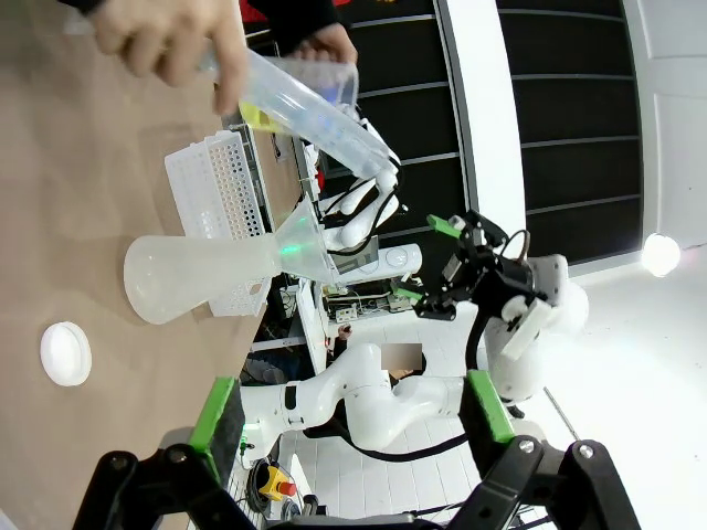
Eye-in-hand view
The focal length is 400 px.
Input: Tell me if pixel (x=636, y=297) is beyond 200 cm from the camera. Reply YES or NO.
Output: YES
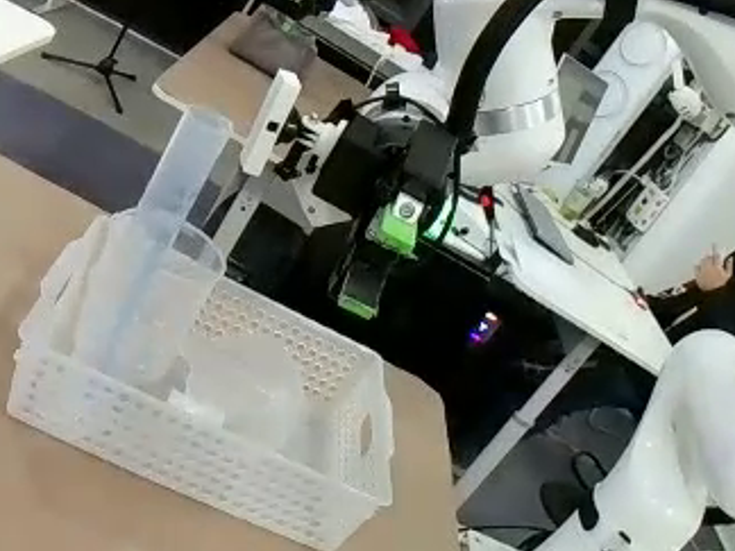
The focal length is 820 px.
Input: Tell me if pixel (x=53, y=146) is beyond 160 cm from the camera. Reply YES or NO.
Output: YES
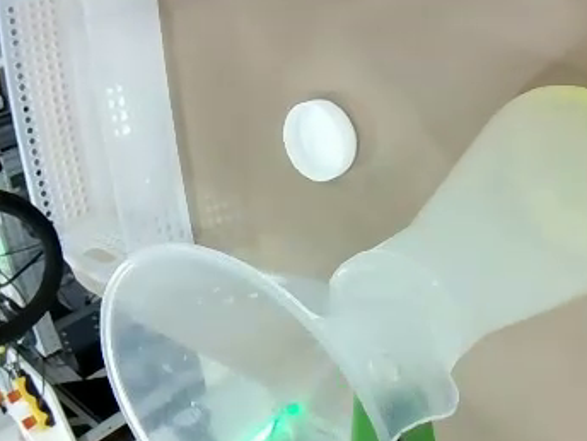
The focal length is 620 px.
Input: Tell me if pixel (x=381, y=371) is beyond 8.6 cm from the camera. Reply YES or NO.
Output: YES
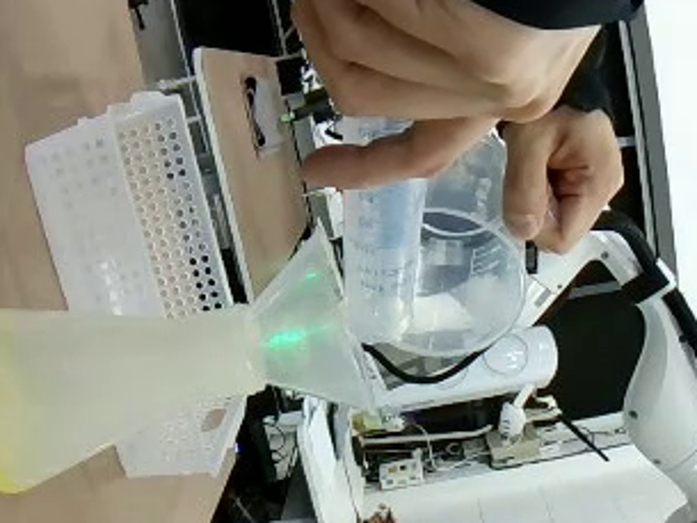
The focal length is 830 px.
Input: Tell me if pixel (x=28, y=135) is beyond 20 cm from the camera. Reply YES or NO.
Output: YES
